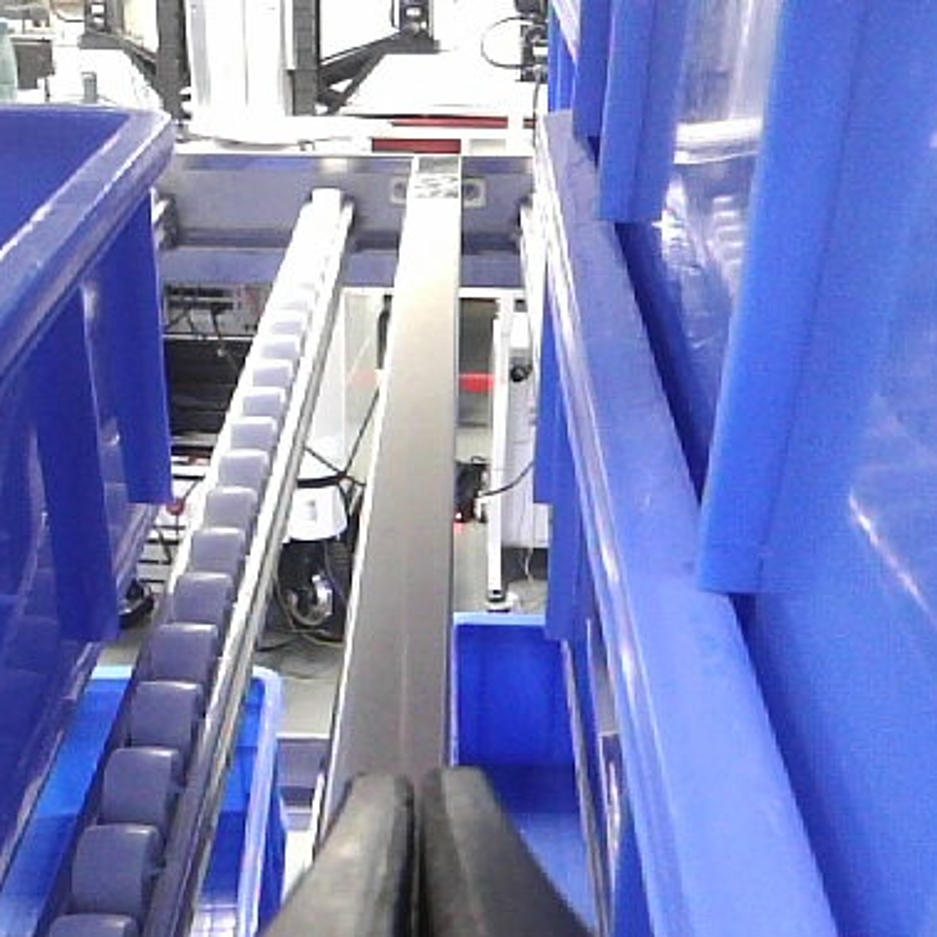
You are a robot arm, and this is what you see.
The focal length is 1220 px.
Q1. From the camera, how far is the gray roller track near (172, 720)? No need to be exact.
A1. About 18 inches

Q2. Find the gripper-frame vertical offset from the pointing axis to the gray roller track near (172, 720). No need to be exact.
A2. 6 inches down

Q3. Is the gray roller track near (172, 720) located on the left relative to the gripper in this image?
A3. Yes

